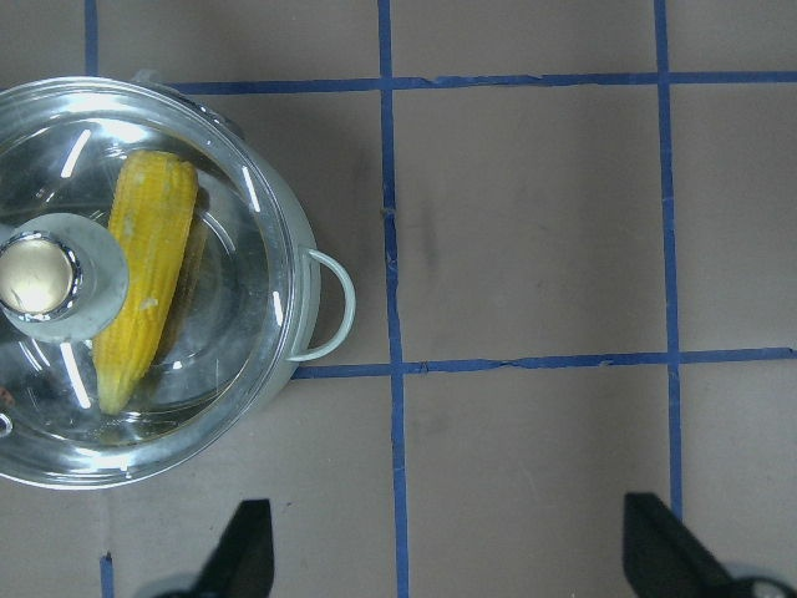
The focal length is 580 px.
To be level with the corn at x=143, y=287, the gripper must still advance 231 mm.
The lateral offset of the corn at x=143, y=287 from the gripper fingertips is 185 mm left.
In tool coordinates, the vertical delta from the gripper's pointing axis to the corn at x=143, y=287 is 45 mm up.
